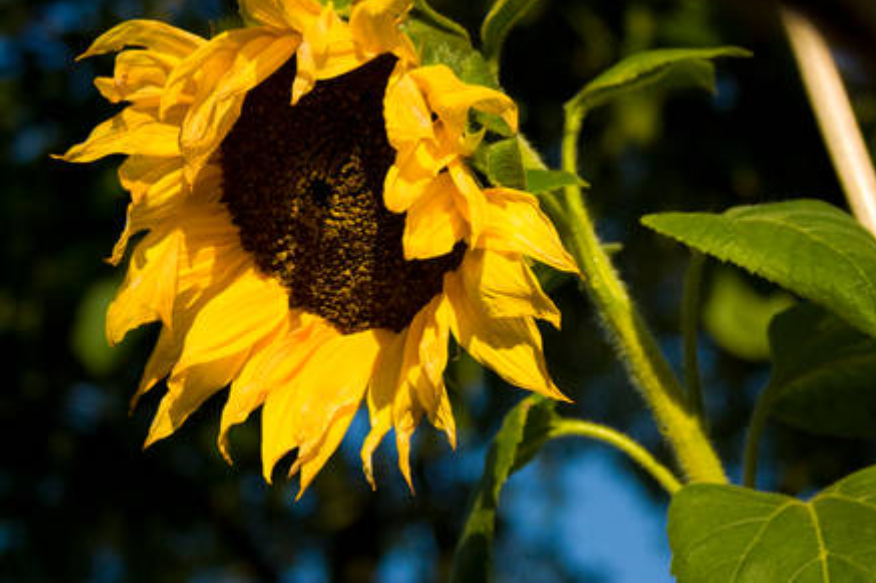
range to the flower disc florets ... 71.2 centimeters
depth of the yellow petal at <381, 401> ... 71.2 centimeters
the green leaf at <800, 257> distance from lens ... 65.5 centimeters
